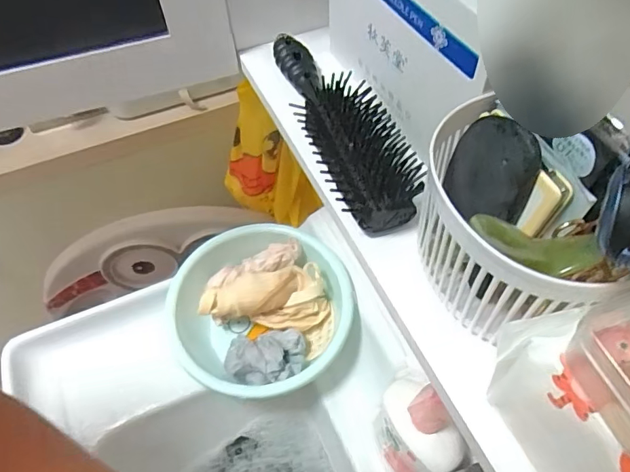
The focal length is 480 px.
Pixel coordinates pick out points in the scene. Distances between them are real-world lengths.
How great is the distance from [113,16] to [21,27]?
0.075 m

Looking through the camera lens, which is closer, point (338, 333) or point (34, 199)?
point (338, 333)

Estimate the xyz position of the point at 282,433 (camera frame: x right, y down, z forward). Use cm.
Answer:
(-4.4, 26.8, 65.0)

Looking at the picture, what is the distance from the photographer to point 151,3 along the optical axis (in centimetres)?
37.6

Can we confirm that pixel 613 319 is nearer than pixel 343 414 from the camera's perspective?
Yes

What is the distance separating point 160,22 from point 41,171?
21.41 inches

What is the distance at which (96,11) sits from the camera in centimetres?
37.4

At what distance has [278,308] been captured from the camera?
0.619 metres

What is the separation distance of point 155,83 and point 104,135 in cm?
46.9

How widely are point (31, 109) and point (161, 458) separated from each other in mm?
473

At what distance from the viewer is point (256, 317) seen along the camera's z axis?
0.629 m

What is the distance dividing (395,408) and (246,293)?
0.759 ft

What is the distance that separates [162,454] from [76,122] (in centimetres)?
56.7

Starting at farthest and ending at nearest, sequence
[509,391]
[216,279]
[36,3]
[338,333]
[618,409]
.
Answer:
1. [216,279]
2. [338,333]
3. [36,3]
4. [509,391]
5. [618,409]

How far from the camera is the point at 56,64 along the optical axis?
37.6cm

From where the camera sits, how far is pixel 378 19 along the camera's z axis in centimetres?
32.4

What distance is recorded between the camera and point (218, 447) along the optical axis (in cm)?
64.2

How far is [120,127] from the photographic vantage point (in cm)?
83.4

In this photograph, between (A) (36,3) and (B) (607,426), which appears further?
(A) (36,3)

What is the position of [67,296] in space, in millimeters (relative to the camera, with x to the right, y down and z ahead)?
(-408, 100, 787)

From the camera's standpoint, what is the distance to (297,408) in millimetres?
663

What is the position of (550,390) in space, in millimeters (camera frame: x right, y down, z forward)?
(89, 59, 181)

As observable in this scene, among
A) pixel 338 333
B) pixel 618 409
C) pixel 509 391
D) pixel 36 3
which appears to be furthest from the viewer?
pixel 338 333
